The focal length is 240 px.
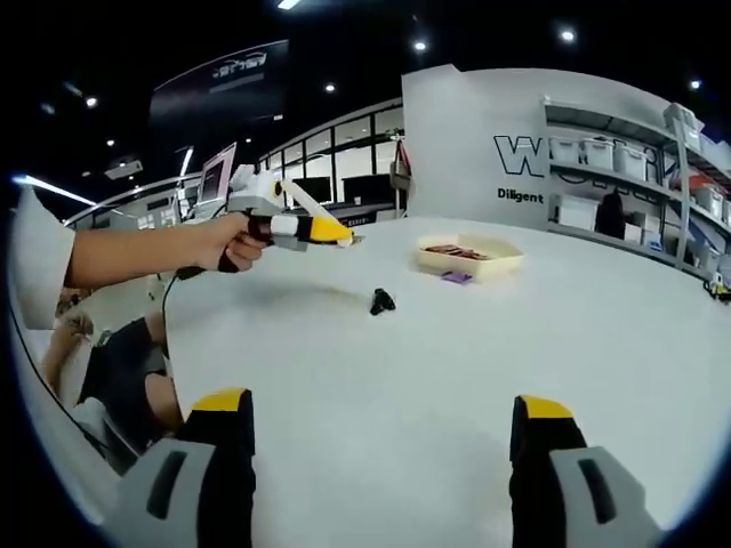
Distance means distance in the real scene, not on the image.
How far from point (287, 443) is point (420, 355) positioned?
0.128 m

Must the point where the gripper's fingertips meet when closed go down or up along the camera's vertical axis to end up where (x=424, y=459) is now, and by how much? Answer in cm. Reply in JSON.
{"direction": "down", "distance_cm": 4.0}

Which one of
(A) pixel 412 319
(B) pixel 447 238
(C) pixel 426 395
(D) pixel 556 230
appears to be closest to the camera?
(C) pixel 426 395

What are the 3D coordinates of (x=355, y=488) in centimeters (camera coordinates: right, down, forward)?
(-1.2, 10.3, 9.2)

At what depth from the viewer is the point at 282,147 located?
4.410 metres

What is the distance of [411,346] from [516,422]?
0.443 ft

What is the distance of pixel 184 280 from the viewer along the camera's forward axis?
43.7cm

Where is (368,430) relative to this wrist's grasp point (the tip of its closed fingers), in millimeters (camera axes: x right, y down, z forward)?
(-18, 32, 2)

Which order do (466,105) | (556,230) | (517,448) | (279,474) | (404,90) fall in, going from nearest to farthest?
(517,448)
(279,474)
(556,230)
(466,105)
(404,90)

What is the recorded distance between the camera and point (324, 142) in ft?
12.792

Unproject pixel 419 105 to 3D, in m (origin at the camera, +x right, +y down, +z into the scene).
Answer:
(0.491, -2.187, 2.252)

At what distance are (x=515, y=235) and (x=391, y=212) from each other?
2094mm

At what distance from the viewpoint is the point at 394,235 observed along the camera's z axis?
28.30 inches

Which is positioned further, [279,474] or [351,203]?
[351,203]

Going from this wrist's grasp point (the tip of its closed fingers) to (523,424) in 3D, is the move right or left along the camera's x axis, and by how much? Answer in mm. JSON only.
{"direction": "right", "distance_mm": 46}

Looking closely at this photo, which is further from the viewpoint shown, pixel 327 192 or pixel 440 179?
pixel 327 192

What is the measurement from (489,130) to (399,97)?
168.7 cm

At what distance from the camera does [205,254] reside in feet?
0.810

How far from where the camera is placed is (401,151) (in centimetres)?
242.3

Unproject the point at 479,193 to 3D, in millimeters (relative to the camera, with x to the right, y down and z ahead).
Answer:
(1112, -1048, 2364)

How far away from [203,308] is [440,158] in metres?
2.795

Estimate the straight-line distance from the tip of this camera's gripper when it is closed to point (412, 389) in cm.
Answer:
4.1

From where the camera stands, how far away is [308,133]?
12.857 feet

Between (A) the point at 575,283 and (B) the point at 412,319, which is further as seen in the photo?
(A) the point at 575,283

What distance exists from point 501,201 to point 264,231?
2.641 metres

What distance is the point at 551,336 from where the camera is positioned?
201 mm

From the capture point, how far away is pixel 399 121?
3029 mm
